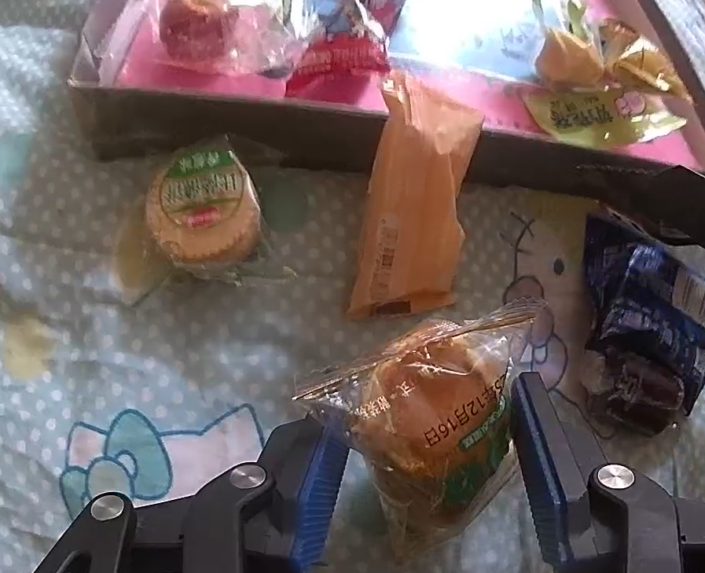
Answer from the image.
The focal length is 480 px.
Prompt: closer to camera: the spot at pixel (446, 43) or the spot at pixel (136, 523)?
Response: The spot at pixel (136, 523).

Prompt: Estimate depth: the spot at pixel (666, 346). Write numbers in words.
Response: Sixteen centimetres.

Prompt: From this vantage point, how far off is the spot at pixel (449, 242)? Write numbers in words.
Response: Fifteen centimetres.

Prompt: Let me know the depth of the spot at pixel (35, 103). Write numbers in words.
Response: Fifteen centimetres.

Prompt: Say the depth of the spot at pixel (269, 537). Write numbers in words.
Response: Seven centimetres.

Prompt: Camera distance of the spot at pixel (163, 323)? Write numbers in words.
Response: Fourteen centimetres.

